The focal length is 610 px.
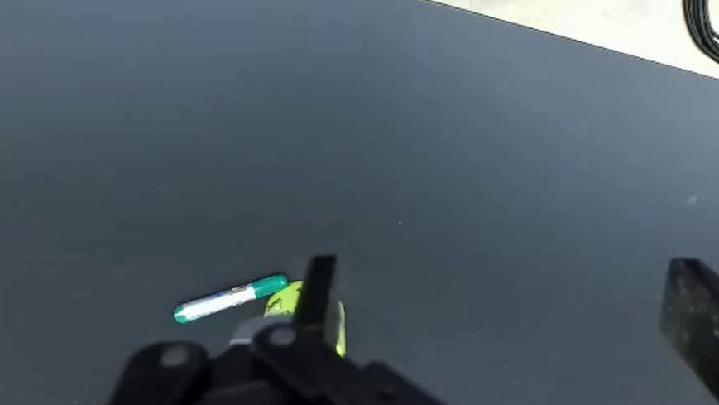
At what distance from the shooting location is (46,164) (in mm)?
596

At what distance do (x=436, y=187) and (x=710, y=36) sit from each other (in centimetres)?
111.2

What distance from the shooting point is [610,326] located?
2.179 ft

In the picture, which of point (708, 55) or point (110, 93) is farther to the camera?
point (708, 55)

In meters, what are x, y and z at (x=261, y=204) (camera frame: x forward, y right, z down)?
(0.610, -0.097, 0.002)

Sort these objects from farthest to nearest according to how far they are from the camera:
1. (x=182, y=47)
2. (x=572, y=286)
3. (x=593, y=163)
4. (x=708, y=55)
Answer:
(x=708, y=55), (x=572, y=286), (x=593, y=163), (x=182, y=47)

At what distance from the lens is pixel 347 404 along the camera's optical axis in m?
0.090

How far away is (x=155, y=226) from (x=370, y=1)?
0.304 meters

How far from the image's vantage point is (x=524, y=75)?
1.880ft

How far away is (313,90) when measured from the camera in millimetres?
576

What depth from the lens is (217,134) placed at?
587 mm

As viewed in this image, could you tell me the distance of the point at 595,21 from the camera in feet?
4.451

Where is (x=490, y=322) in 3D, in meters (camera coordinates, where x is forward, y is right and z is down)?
(0.659, 0.144, 0.132)

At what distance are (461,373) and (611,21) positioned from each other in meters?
1.016

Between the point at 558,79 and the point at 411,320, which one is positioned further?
the point at 411,320

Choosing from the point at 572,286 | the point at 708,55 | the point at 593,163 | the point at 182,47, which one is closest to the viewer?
the point at 182,47

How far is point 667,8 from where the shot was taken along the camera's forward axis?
4.435 feet

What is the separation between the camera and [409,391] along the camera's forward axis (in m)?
0.093

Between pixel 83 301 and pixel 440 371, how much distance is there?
389mm

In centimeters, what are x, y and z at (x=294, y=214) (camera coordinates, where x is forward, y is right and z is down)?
(61.5, -6.5, 1.3)

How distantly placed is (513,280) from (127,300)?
406 millimetres

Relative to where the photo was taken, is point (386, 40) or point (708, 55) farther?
point (708, 55)

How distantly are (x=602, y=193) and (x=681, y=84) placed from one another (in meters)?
0.128
